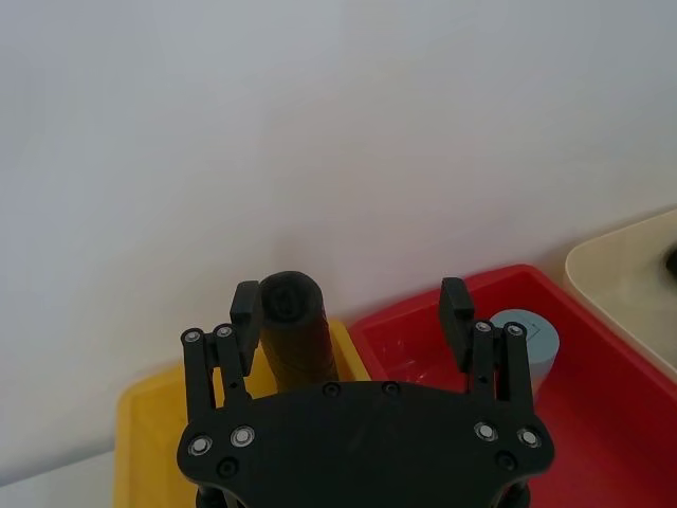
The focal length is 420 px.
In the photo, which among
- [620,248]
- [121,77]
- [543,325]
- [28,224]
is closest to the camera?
[121,77]

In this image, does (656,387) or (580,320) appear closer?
(656,387)

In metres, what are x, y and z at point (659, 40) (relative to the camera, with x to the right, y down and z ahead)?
(0.236, -0.157, 0.303)

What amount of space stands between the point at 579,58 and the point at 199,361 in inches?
12.33

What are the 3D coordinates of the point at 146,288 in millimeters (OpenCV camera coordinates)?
(-126, 22, 274)

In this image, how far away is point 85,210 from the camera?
229mm

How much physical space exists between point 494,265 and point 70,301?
33.1 centimetres

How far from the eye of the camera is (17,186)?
21.0 cm

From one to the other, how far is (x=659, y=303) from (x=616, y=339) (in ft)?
0.560

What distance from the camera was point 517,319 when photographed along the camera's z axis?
309 millimetres

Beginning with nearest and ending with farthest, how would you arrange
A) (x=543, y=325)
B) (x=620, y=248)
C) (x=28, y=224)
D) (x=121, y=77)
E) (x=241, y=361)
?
(x=241, y=361) < (x=121, y=77) < (x=28, y=224) < (x=543, y=325) < (x=620, y=248)

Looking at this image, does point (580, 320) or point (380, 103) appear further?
point (580, 320)

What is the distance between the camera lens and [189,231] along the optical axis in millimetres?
258

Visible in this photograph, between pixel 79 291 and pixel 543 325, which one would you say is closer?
pixel 79 291

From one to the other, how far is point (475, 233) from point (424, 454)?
260mm

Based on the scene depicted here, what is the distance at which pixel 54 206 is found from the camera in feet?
0.731

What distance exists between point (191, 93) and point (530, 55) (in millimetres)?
218

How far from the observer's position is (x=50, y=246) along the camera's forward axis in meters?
0.235

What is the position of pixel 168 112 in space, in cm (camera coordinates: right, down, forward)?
(-8.5, -7.2, 20.9)

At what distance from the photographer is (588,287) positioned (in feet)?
1.325

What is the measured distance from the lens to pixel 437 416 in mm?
117

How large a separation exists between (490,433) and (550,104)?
0.272 m

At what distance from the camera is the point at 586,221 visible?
392 mm
